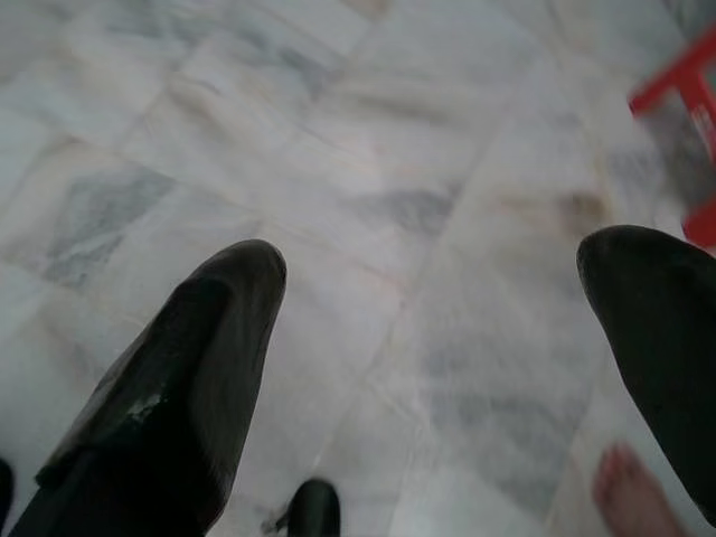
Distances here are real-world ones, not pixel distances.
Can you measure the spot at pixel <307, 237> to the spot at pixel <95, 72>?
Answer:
About 51.7 centimeters.
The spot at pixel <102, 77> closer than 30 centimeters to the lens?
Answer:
No.
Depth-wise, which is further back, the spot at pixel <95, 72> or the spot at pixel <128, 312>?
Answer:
The spot at pixel <95, 72>.
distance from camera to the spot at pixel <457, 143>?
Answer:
About 78.8 centimeters.
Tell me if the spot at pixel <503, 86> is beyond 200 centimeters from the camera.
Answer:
No.
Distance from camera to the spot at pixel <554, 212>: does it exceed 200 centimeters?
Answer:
No.
